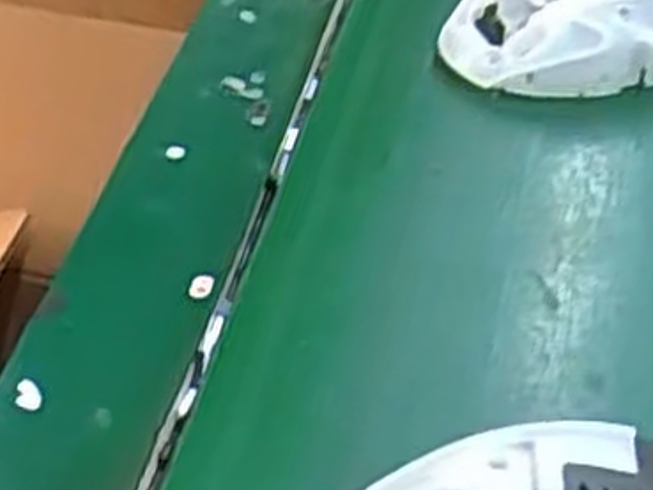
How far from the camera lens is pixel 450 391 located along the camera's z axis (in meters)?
0.364

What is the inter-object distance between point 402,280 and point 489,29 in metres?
0.123

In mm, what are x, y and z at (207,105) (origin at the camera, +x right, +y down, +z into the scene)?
(-41, -48, 445)

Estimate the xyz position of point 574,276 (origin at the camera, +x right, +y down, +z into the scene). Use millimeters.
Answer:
(75, 10, 390)

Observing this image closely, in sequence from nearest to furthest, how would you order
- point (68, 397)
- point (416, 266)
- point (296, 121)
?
1. point (68, 397)
2. point (416, 266)
3. point (296, 121)

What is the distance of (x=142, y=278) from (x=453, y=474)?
12.9 cm

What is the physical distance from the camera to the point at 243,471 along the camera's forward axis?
0.343 m

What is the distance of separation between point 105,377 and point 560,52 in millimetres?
199

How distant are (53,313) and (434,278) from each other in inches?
4.52

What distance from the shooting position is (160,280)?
38.4 cm

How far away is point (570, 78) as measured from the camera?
0.453 metres

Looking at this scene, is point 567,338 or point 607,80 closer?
point 567,338

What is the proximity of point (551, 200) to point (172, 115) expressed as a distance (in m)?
0.130

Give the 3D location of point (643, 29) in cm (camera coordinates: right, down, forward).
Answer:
(11.0, -7.4, 45.5)

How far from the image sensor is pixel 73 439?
1.105ft

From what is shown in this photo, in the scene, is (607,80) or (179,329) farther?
(607,80)

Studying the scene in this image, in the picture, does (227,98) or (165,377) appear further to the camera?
(227,98)

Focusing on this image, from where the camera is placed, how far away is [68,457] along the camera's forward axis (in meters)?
0.332

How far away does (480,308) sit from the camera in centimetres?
38.1

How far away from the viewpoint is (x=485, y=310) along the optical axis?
0.380 m

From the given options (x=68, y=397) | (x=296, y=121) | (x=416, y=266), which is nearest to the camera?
(x=68, y=397)

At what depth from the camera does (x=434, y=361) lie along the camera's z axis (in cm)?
36.9

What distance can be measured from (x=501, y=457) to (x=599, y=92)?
0.198 metres
